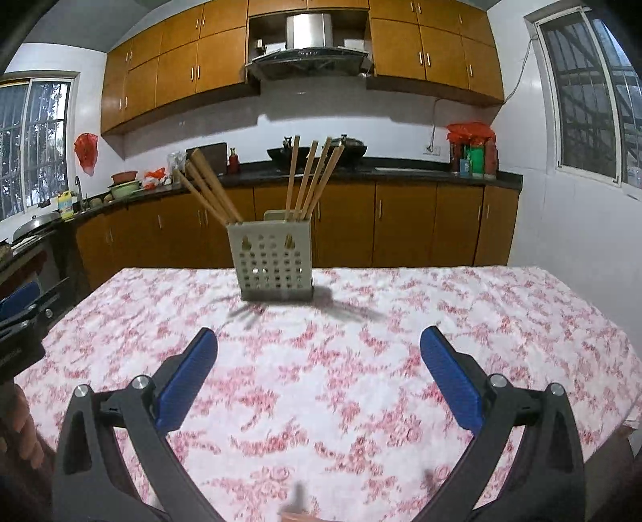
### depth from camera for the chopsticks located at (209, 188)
About 13.4 inches

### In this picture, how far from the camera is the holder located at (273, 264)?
About 15.6 inches

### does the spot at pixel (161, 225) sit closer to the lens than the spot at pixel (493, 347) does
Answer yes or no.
No

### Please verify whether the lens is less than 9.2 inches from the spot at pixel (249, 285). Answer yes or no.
No

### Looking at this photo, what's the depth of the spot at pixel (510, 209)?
About 56.1 inches

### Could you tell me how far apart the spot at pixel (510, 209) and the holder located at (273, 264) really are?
About 74.1 inches

